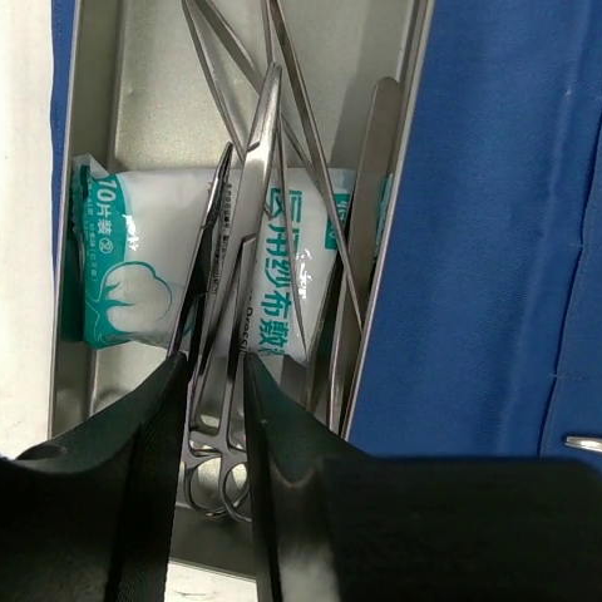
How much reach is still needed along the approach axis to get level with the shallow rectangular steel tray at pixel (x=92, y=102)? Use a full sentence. Projected onto the approach axis, the distance from the fingertips to the shallow rectangular steel tray at pixel (x=92, y=102) comes to 5.9 cm.
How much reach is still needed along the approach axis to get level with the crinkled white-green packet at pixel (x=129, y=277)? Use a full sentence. Projected onto the approach axis, the distance from the fingertips to the crinkled white-green packet at pixel (x=129, y=277) comes to 1.3 cm.
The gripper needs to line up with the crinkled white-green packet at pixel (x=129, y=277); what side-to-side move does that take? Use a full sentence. To be in line with the crinkled white-green packet at pixel (x=129, y=277), the fingertips should slide 2.4 cm left.
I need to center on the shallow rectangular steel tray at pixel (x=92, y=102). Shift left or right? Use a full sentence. Relative to my fingers, the shallow rectangular steel tray at pixel (x=92, y=102) is on my left.
